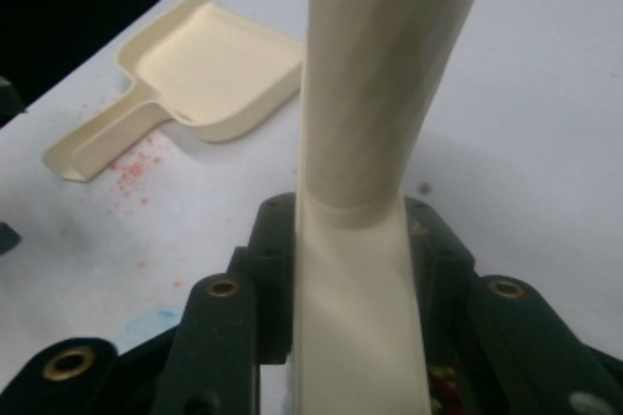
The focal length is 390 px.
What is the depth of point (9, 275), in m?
0.238
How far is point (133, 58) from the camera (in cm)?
32.2
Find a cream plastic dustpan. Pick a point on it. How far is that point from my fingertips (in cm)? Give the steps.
Where the fingertips would meet: at (342, 238), depth: about 11.2 cm
Cream plastic dustpan: at (210, 67), depth: about 29.4 cm
Forward = object depth - fingertip depth = 29.4 - 11.2 = 18.2 cm
Right of the fingertips: about -8.5 cm
Down from the fingertips: about -11.8 cm
Distance = sqrt(forward^2 + right^2 + down^2) = sqrt(18.2^2 + (-8.5)^2 + (-11.8)^2) = 23.3 cm
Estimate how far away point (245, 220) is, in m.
0.206
